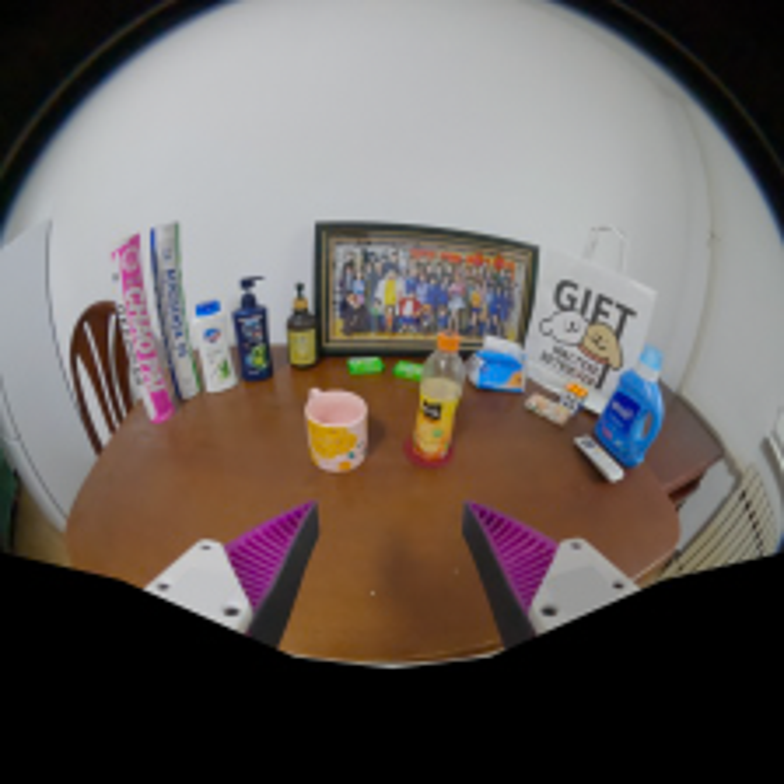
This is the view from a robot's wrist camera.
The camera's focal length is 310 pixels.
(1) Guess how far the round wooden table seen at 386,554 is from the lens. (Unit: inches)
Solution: 13.9 in
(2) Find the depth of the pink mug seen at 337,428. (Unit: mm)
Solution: 419 mm
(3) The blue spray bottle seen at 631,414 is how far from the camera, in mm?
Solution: 479 mm
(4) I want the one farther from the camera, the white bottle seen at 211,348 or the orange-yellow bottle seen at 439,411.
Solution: The white bottle
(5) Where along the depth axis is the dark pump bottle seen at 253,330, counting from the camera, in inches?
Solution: 24.0 in
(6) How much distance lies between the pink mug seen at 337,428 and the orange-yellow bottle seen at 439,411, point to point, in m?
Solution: 0.148 m
